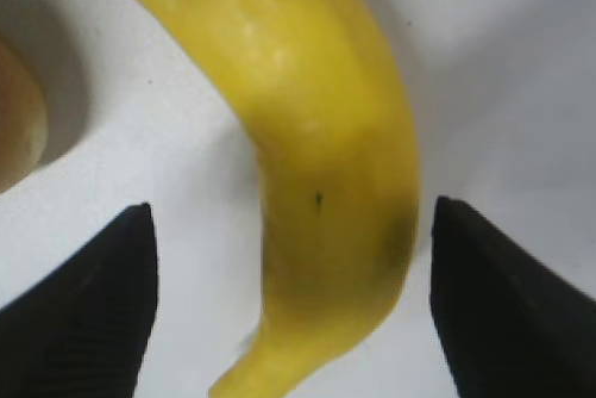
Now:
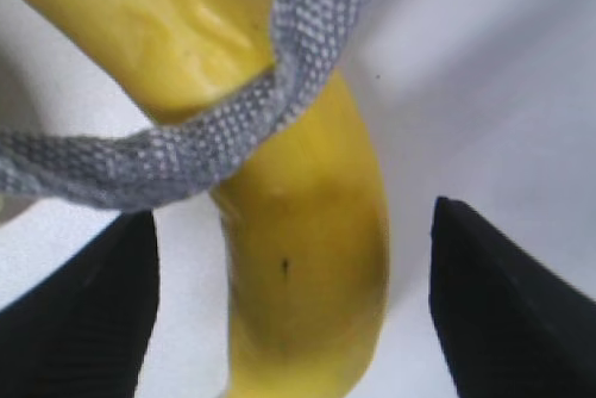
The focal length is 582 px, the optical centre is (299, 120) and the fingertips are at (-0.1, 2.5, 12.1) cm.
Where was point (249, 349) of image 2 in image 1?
[282, 282]
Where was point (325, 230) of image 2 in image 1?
[357, 166]
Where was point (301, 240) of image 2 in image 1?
[334, 175]
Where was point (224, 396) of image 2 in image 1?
[256, 331]
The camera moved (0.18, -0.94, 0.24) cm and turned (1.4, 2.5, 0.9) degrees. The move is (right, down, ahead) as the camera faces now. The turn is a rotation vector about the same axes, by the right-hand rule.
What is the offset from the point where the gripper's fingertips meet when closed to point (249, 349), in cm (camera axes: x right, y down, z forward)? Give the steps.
Match in image 1: (282, 282)
Lens distortion: small
With the camera's turn undone = (282, 282) rotated by (-1.4, -2.5, -0.9) degrees = (259, 298)
Shift in y = 298 - 349 = -51 px
Pixels from centre = 298 - 120 = 178 px
Depth = (focal length × move down - pixels from centre × move ahead) / shift = (582 × (-0.94) - 178 × 0.24) / (-51) = (-547.08 - 42.72) / (-51) = -589.8 / (-51) = 11.6 cm
Right of the camera = (x - centre x) × depth / focal length = (249 - 299) × 11.6 / 582 = -1.0 cm
Down from the camera = (y - centre y) × depth / focal length = (349 - 120) × 11.6 / 582 = 4.6 cm
Offset = (right, down, depth) - fingertips = (-1.0, 4.6, 11.6) - (-0.1, 2.5, 12.1) = (-0.9, 2.1, -0.5) cm
Would closing now pinch that exact spot? maybe
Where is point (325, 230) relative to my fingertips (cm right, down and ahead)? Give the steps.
Match in image 1: (357, 166)
Lens distortion: small
With the camera's turn undone = (357, 166) rotated by (-1.4, -2.5, -0.9) degrees = (332, 179)
Shift in y = 179 - 230 = -51 px
Pixels from centre = 179 - 120 = 59 px
Depth = (focal length × move down - pixels from centre × move ahead) / shift = (582 × (-0.94) - 59 × 0.24) / (-51) = (-547.08 - 14.16) / (-51) = -561.24 / (-51) = 11.0 cm
Right of the camera = (x - centre x) × depth / focal length = (325 - 299) × 11.0 / 582 = 0.5 cm
Down from the camera = (y - centre y) × depth / focal length = (230 - 120) × 11.0 / 582 = 2.1 cm
Offset = (right, down, depth) - fingertips = (0.5, 2.1, 11.0) - (-0.1, 2.5, 12.1) = (0.6, -0.4, -1.1) cm
Would closing now pinch that exact spot? yes
